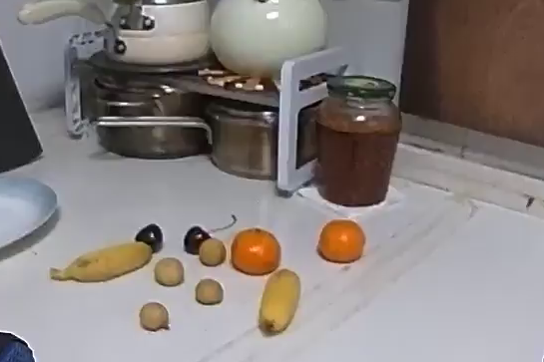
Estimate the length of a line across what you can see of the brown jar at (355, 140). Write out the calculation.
Physical size ≈ 9.8 cm
Edge pixels: (315, 134), (397, 148)
Apparent size = √((397 - 315)² + (148 - 134)²) = 83 px
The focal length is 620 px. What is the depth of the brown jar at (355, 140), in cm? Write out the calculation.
Distance = focal length × physical size / apparent size = 620 × 9.8 / 83 = 73.2 cm
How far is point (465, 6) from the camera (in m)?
0.717
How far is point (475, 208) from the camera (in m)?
0.751
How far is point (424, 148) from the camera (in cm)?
83.7
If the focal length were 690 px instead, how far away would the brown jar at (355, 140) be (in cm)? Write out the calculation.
Distance = focal length × physical size / apparent size = 690 × 9.8 / 83 = 81.5 cm
